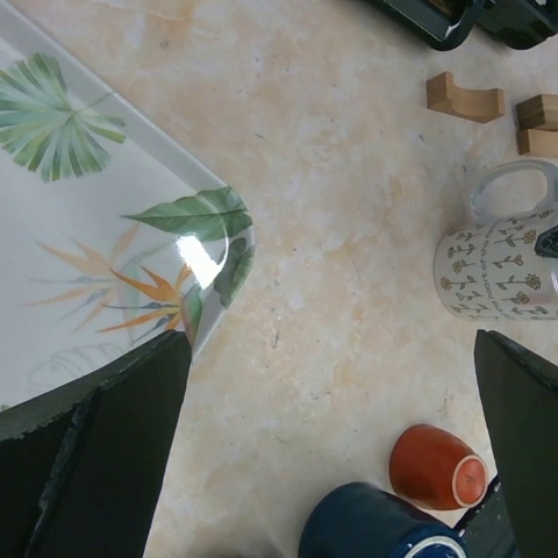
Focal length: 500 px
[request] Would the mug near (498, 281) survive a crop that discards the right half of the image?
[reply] no
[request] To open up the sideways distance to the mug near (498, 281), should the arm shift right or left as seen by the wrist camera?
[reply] left
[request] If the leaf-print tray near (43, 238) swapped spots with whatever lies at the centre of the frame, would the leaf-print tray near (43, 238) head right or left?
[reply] right
